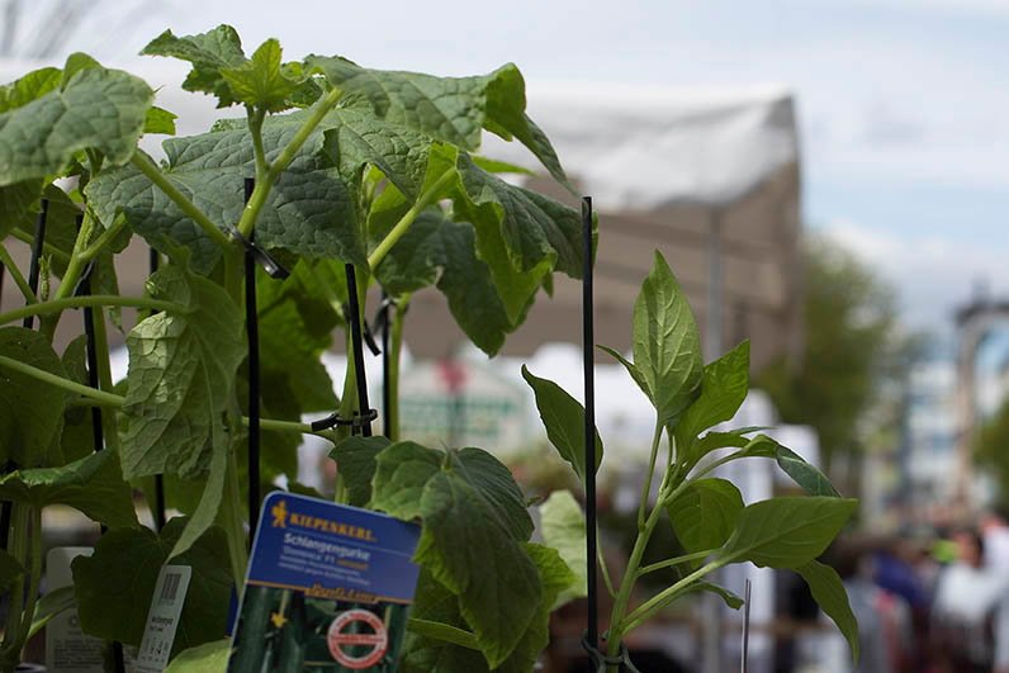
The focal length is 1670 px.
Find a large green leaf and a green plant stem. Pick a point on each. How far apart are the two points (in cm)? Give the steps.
Large green leaf: pixel (448, 104), depth ~ 65.3 cm
Green plant stem: pixel (284, 162), depth ~ 71.1 cm
Offset across the image ~ 7.4 cm
Depth offset = 71.1 - 65.3 = 5.8 cm
Straight-line distance = sqrt(offset across the image**2 + depth offset**2) = sqrt(7.4**2 + 5.8**2) = 9.4 cm
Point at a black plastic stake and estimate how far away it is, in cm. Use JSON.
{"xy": [590, 417], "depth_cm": 75.7}
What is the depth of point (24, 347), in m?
0.764
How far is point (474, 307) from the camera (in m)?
0.840
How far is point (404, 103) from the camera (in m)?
0.650
